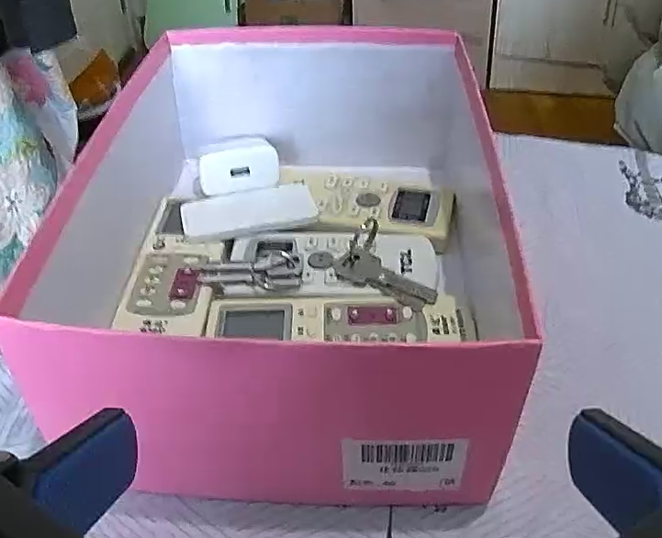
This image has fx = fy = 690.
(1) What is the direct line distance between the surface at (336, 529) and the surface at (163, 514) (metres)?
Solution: 0.077
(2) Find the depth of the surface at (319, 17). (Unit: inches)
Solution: 87.3
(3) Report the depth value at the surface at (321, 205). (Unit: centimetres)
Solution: 44.4
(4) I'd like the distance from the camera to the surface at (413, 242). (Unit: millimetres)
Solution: 414
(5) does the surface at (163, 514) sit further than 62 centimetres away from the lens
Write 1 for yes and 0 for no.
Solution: 0
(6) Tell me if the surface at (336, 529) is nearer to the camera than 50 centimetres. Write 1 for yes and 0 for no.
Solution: 1
